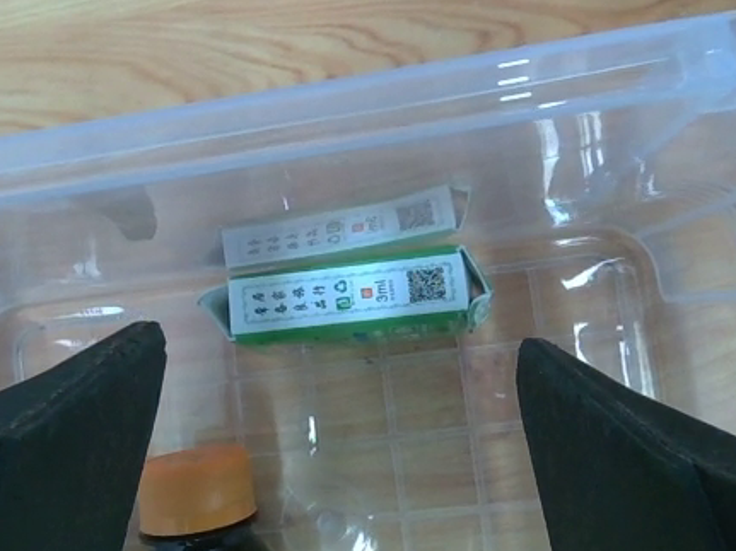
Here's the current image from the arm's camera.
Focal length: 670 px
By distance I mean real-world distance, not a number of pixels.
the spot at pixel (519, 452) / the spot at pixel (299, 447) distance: 6.2 centimeters
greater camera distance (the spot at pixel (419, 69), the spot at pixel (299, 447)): the spot at pixel (299, 447)
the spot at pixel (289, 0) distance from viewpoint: 20.0 centimeters
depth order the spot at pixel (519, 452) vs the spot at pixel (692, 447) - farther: the spot at pixel (519, 452)
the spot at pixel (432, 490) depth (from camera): 18.8 centimeters
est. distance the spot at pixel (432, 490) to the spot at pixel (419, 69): 13.9 centimeters
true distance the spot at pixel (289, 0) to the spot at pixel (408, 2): 3.6 centimeters
